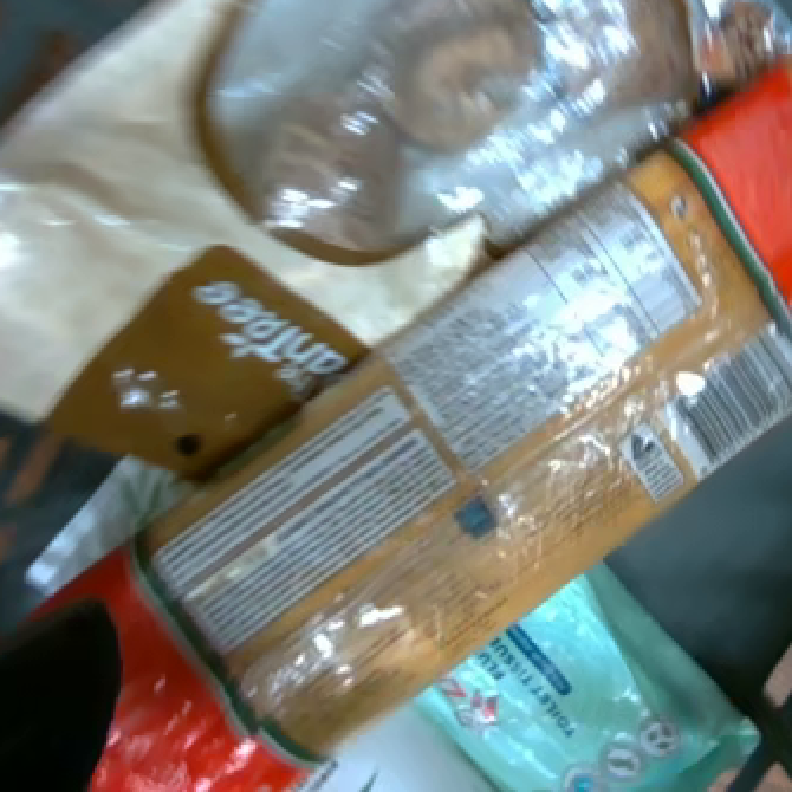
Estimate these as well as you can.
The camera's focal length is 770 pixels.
1. Which way should the end effector shift to line up with the green packet located at (585, 710), left or right?
Right.
2. Teleop check — nudging the hand 17 centimetres forward, would it still be short of the green packet located at (585, 710)? Return a boolean.
False
3. How far above or below the gripper's pointing line is the green packet located at (585, 710) in the wrist camera image? A rough figure will do.
Down 13 centimetres.
